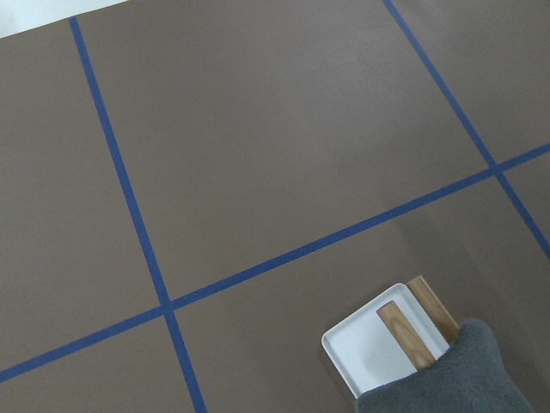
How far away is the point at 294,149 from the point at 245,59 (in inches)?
5.44

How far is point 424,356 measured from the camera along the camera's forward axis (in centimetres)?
26.8

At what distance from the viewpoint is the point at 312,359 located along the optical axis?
39.1 centimetres

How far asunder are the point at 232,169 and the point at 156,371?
22.3cm

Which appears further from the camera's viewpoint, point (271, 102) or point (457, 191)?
point (271, 102)

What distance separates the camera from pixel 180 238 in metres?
0.426

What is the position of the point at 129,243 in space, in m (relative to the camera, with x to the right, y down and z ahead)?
(-0.154, 0.036, 0.422)

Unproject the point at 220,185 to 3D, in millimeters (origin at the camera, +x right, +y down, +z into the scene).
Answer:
(-62, -26, 447)

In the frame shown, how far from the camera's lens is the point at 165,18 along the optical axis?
52.1 centimetres

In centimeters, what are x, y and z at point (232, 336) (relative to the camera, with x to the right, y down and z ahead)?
(-4.2, 12.6, 39.5)

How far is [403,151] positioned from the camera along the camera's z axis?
0.469m

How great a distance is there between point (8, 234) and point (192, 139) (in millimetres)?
219

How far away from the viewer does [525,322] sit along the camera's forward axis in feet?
1.345

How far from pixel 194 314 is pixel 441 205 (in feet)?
0.961

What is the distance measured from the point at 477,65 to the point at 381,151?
0.606ft

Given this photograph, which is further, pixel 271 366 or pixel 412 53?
pixel 412 53

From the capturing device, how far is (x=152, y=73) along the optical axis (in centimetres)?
49.2

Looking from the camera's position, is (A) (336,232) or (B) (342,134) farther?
(B) (342,134)

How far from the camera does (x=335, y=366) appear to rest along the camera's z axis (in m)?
0.390

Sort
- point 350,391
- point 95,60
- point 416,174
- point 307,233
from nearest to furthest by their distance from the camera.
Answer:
point 350,391 → point 307,233 → point 416,174 → point 95,60

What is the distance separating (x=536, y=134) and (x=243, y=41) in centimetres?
38.0

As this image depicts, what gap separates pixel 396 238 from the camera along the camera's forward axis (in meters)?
0.435

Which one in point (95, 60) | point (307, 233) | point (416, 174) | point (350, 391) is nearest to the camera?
point (350, 391)
